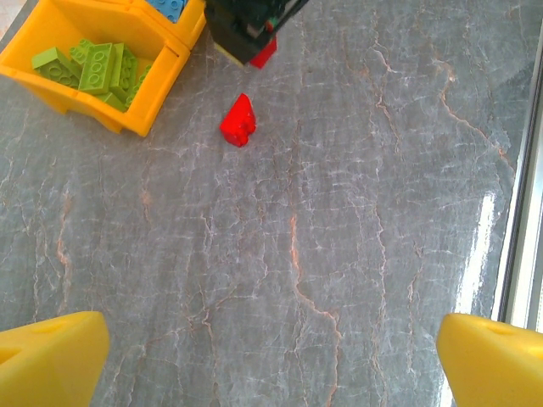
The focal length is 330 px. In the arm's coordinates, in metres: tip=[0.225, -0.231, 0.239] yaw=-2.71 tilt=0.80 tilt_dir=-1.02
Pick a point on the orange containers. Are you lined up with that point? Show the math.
Orange containers: at (161, 85)
Spot straight below the gripper: (306, 323)
Error right in the image ~ -0.149 m
Error up in the image ~ 0.256 m
Image right, in the arm's axes = (cos(yaw), sin(yaw)) = (cos(-2.71), sin(-2.71)) = (-0.908, -0.418)
Image up, in the arm's axes = (-sin(yaw), cos(yaw)) = (0.418, -0.908)
Move = error right * image right + error up * image up = -0.149 * (-0.908, -0.418) + 0.256 * (0.418, -0.908) = (0.242, -0.170) m
New position = tip + move = (0.225, -0.231) + (0.242, -0.170) = (0.467, -0.401) m
Distance to move = sqrt(0.242**2 + (-0.170)**2) = 0.296 m
Lined up (within 0.02 m)? 0.296 >= 0.02, so no
